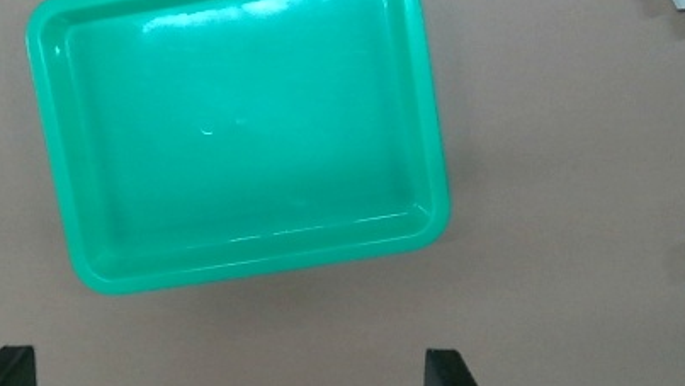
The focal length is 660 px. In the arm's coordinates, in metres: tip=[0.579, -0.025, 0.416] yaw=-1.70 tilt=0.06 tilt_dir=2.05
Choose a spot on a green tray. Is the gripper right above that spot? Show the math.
Green tray: at (235, 116)
Going straight down, the gripper lands at: (287, 125)
Gap right in the image ~ -0.046 m
Gap up in the image ~ 0.009 m
Image right, in the arm's axes = (cos(yaw), sin(yaw)) = (cos(-1.70), sin(-1.70)) = (-0.129, -0.992)
Image up, in the arm's axes = (-sin(yaw), cos(yaw)) = (0.992, -0.129)
Move = gap right * image right + gap up * image up = -0.046 * (-0.129, -0.992) + 0.009 * (0.992, -0.129) = (0.015, 0.044) m
New position = tip + move = (0.579, -0.025) + (0.015, 0.044) = (0.594, 0.019) m
Distance to move = sqrt(0.015**2 + 0.044**2) = 0.046 m
Lined up (within 0.02 m)? 0.046 >= 0.02, so no
